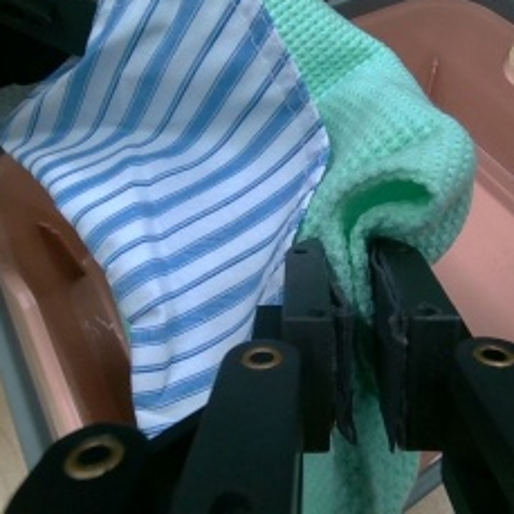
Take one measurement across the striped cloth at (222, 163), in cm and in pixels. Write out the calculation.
Physical size ~ 6.7 cm
Opposite edges: (80, 233), (318, 116)
Size in pixels = sqrt((318 - 80)**2 + (233 - 116)**2) = 265 px
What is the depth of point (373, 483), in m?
0.090
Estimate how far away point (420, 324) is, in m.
0.072
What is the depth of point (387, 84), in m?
0.115
